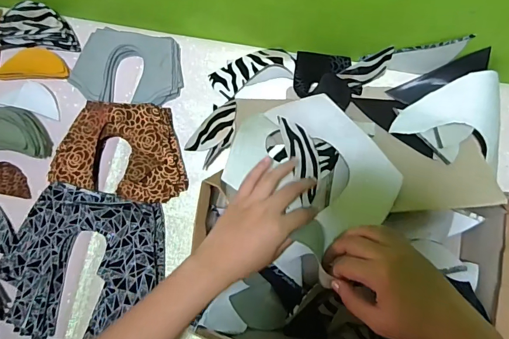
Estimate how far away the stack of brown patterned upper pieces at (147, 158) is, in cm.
53.7
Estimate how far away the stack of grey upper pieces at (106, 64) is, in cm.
57.9
